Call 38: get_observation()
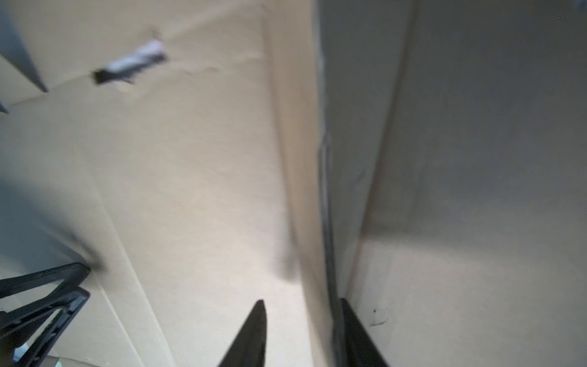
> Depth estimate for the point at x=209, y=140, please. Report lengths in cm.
Looks like 11.5 cm.
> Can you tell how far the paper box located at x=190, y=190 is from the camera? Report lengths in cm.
The camera is 12.8 cm from the paper box located at x=190, y=190.
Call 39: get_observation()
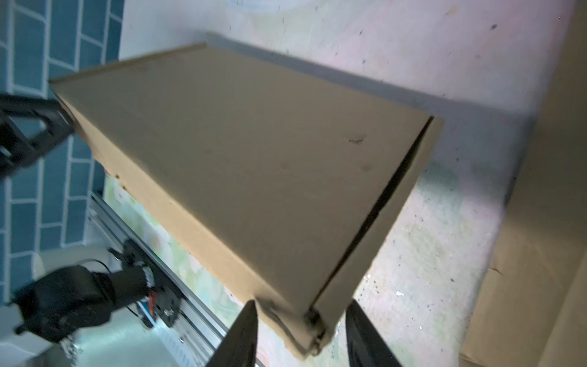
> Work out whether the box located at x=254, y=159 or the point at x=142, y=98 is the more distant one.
Looks like the point at x=142, y=98.
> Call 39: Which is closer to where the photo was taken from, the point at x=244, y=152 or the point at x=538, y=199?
It looks like the point at x=244, y=152 is nearer.
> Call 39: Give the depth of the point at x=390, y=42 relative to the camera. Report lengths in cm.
Looks like 19.1 cm.
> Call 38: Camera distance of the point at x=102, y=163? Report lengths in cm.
It's about 13.8 cm away.
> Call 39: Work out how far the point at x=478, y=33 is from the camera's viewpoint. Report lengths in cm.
That's 16.2 cm.
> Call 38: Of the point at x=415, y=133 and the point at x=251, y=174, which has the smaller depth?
Looks like the point at x=415, y=133.
